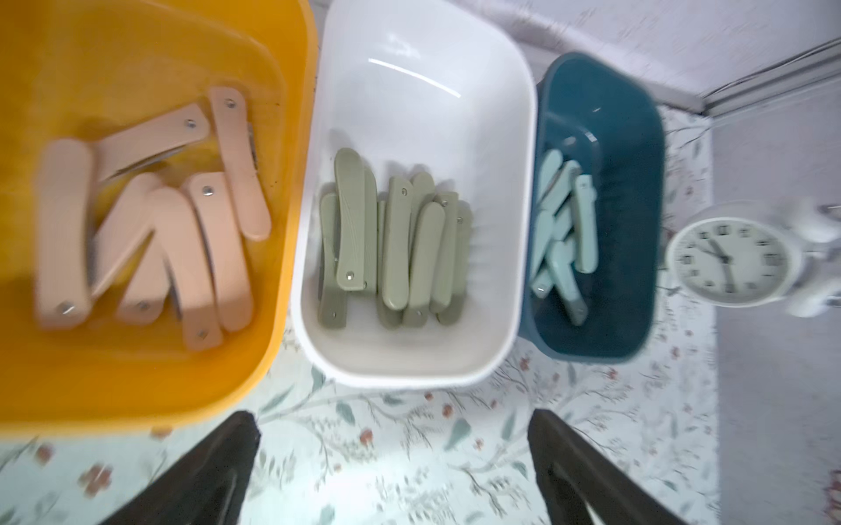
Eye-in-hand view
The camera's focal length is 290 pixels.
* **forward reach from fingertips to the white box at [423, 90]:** 8.5 inches
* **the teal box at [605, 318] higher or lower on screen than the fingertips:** higher
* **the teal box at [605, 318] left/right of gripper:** right
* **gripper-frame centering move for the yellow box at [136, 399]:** 5.2 inches to the left, 1.4 inches down
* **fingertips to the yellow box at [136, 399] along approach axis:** 1.6 inches
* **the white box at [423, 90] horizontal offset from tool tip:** 0.8 inches to the right
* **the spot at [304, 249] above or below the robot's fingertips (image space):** above
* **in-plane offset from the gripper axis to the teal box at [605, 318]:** 8.5 inches to the right, 4.0 inches down
